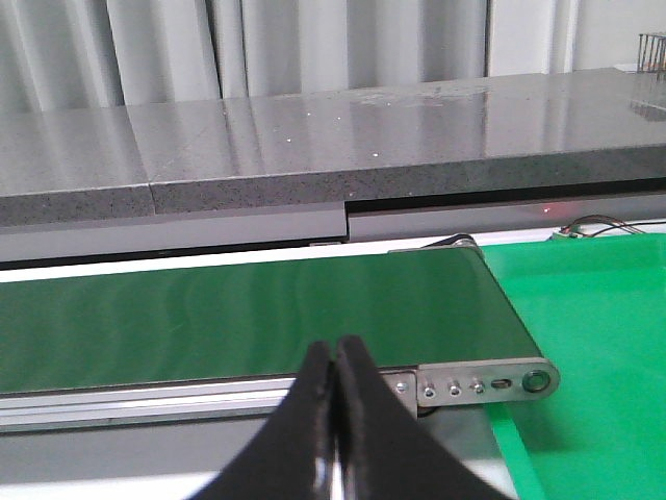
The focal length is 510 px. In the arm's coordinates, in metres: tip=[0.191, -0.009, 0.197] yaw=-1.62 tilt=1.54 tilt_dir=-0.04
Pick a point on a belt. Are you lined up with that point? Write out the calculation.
Belt: pixel (260, 307)
Spot straight below the gripper: below the image
Offset right in the image ≈ -0.062 m
Offset up in the image ≈ 0.228 m
Image right, in the arm's axes = (cos(yaw), sin(yaw)) = (cos(-1.62), sin(-1.62)) = (-0.049, -0.999)
Image up, in the arm's axes = (-sin(yaw), cos(yaw)) = (0.999, -0.049)
Move = offset right × image right + offset up × image up = -0.062 × (-0.049, -0.999) + 0.228 × (0.999, -0.049) = (0.231, 0.051) m
Target = tip + move = (0.191, -0.009) + (0.231, 0.051) = (0.422, 0.042) m
Distance to move = √(0.231² + 0.051²) = 0.237 m
Lined up (within 0.02 m)? 0.237 ≥ 0.02, so no
